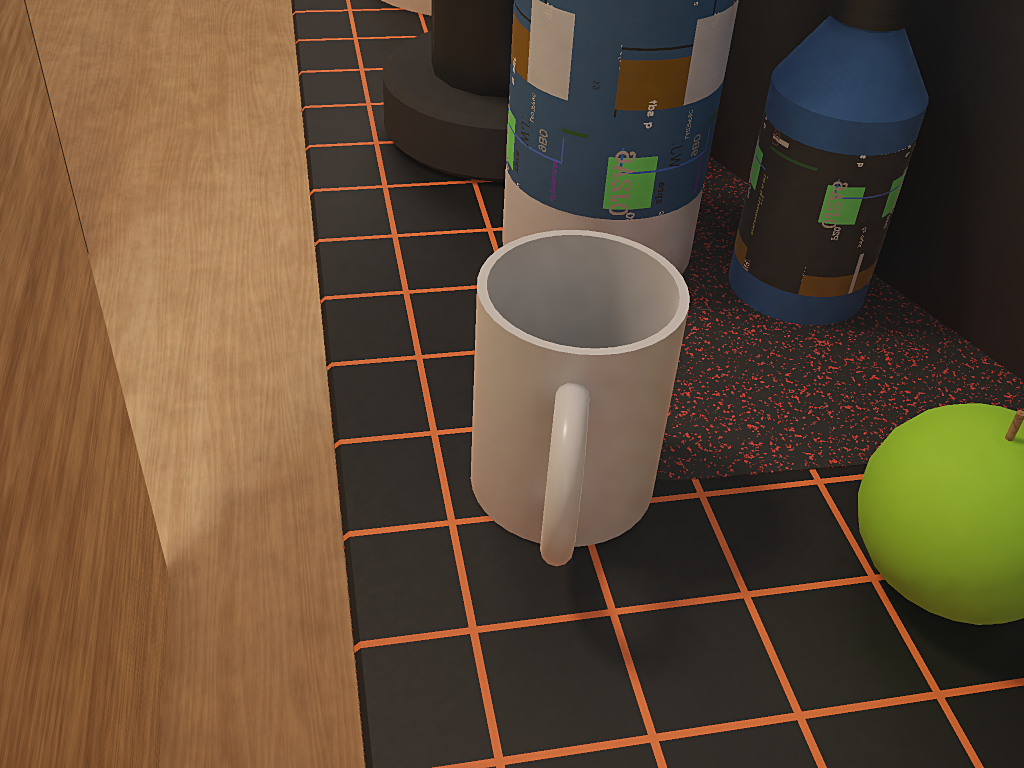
Of the mug at (573, 383) and the bottle at (829, 165), the more distant from the viewpoint is the bottle.
Out of point (469, 41) and point (41, 5), closest to the camera is point (469, 41).
The actual distance between the mug at (573, 383) and the bottle at (829, 165) is close to 17 centimetres.
